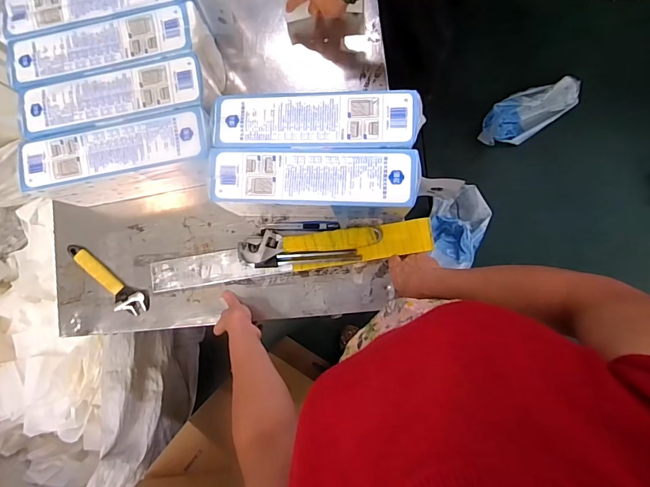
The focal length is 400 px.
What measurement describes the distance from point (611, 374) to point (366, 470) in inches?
6.23

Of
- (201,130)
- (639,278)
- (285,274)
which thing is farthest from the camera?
(639,278)

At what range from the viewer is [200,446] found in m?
0.838

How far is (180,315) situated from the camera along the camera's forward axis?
770 millimetres

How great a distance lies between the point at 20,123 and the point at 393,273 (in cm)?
67.7

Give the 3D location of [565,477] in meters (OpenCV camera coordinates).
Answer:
(0.117, 0.115, 0.201)

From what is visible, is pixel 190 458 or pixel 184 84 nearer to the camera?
pixel 184 84

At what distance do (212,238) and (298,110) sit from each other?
0.310 meters

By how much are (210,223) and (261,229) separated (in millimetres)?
112

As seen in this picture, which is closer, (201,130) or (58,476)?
(201,130)

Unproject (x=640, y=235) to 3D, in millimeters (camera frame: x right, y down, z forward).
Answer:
(1096, -28, 1442)

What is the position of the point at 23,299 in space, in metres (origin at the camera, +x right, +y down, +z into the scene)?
(-1.066, 0.199, 1.349)

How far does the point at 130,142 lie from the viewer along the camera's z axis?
0.634m

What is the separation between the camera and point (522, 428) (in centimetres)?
23.0

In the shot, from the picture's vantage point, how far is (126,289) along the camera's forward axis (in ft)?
2.505

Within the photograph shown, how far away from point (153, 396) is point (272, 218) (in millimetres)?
678

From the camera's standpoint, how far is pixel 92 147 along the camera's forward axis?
0.634 meters

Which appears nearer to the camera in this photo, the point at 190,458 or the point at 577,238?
the point at 190,458

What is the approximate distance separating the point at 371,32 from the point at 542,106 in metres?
0.891

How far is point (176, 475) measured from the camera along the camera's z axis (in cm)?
80.4

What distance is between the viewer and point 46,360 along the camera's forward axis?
128.1 centimetres

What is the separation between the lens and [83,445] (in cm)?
133.0

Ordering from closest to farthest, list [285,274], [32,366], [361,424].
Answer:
[361,424] < [285,274] < [32,366]
